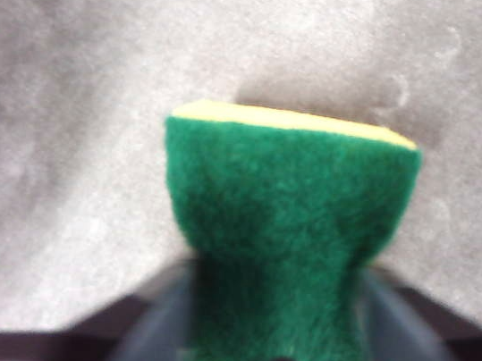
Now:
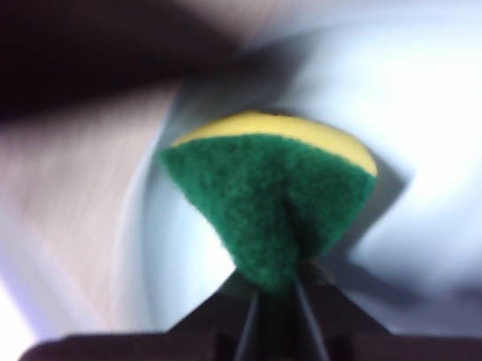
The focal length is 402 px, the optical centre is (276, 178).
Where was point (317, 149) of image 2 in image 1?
moved
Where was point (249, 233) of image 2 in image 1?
moved
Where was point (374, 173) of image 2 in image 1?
moved
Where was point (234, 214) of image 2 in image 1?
moved
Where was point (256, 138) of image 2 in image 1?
moved
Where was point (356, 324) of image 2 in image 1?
on the gripper
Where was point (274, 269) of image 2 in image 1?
on the gripper
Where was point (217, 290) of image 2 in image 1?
on the gripper
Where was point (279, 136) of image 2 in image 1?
moved
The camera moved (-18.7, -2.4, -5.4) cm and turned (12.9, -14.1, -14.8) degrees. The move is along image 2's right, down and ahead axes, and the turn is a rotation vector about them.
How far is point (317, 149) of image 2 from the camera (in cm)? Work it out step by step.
Same point in image 1: it moved, so can't triangulate
Depth by eye ≈ 11.5 cm
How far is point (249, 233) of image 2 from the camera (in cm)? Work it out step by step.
Same point in image 1: it moved, so can't triangulate
Depth by eye ≈ 10.5 cm
